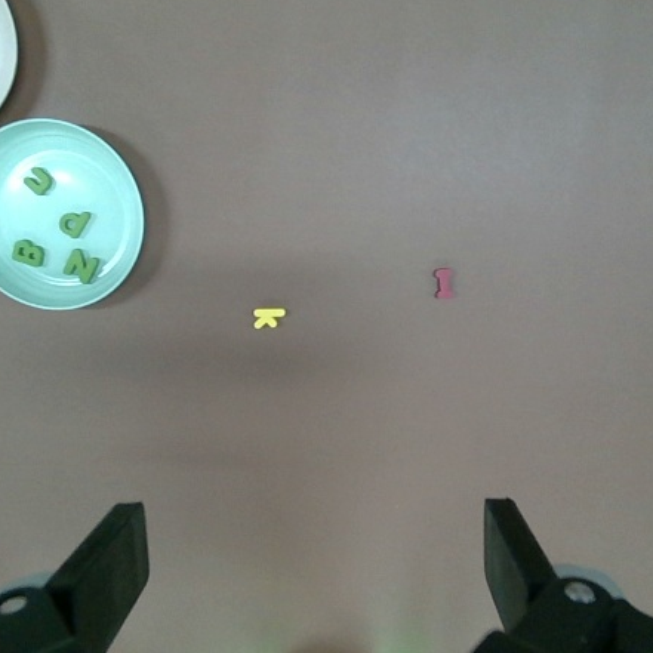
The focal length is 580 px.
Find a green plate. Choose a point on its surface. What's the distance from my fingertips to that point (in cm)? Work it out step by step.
Where the fingertips would meet: at (316, 508), depth ≈ 16.4 cm
Green plate: at (49, 208), depth ≈ 61.1 cm
Forward = object depth - fingertip depth = 61.1 - 16.4 = 44.7 cm
Right of the fingertips ≈ -31.6 cm
Down from the fingertips ≈ -15.8 cm
Distance = √(forward² + right² + down²) = √(44.7² + (-31.6)² + (-15.8)²) = 57.0 cm
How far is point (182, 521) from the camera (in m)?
0.682
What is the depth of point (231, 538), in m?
0.685
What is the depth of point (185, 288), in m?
0.631
